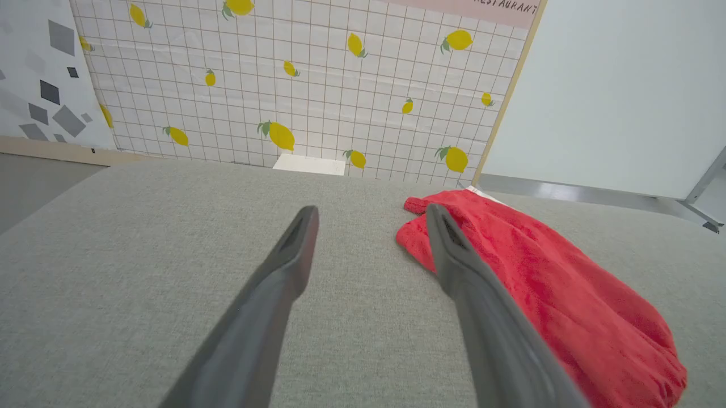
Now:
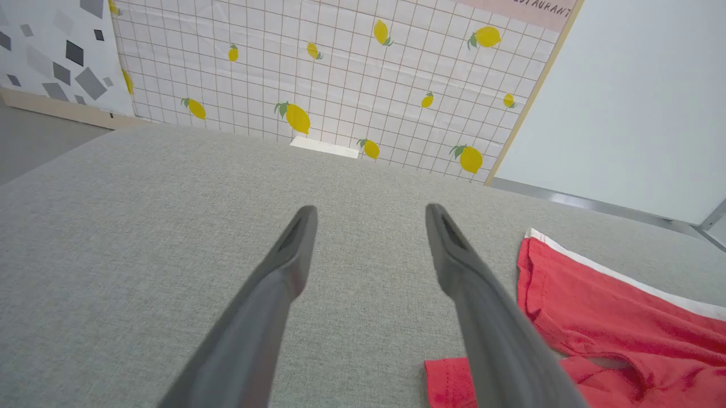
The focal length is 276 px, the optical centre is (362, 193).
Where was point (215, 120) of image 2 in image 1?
[199, 145]
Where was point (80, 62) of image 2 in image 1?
[56, 101]
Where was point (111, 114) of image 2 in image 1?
[93, 150]
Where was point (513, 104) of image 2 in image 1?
[491, 102]
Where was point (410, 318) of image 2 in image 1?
[403, 338]
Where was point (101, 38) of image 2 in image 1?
[75, 75]
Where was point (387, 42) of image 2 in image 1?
[361, 54]
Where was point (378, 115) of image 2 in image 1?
[360, 126]
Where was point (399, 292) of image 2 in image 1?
[391, 312]
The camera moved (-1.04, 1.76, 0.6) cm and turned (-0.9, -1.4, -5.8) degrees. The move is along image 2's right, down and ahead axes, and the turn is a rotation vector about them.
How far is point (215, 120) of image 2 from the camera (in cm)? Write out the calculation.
In image 1: (199, 145)
Lens distortion: small
Corrected for the turn = (199, 145) rotated by (0.9, 1.4, 5.8) degrees = (213, 125)
Parallax in y = 125 − 120 = 5 px, too small to triangulate
Estimated depth ≈ 90.7 cm
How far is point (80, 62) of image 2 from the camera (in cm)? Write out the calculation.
In image 1: (56, 101)
Lens distortion: too large to triangulate
Estimated depth ≈ 82.8 cm
